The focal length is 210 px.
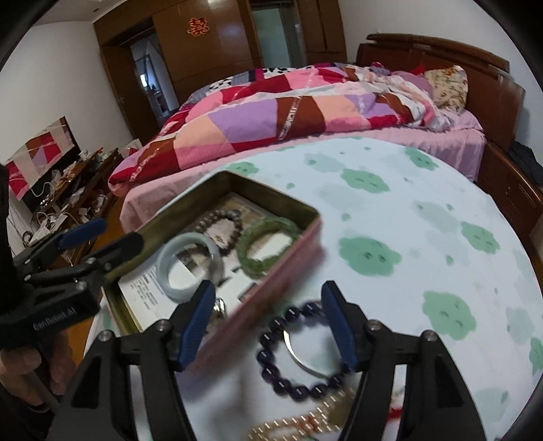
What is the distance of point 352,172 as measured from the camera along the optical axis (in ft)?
0.885

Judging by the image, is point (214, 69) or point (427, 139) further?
point (214, 69)

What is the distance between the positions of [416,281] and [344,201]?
128 millimetres

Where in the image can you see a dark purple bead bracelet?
(299, 353)

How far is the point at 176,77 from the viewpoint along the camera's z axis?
2184mm

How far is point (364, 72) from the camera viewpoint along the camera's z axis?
0.988m

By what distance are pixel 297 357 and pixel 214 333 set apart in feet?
0.229

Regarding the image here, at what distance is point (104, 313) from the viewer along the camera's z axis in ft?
0.597

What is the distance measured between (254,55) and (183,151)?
102.11 inches

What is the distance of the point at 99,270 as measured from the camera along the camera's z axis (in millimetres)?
99

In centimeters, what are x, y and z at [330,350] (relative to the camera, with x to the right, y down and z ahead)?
(5.1, 9.4, 13.9)

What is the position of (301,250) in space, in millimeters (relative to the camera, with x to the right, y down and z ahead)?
(29, 15, 167)

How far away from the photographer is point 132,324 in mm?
160

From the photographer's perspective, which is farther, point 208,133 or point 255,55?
point 255,55

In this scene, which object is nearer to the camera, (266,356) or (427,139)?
(266,356)

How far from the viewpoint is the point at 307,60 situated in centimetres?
216.2

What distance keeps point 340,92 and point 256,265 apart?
93.7cm

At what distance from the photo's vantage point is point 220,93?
0.837 m
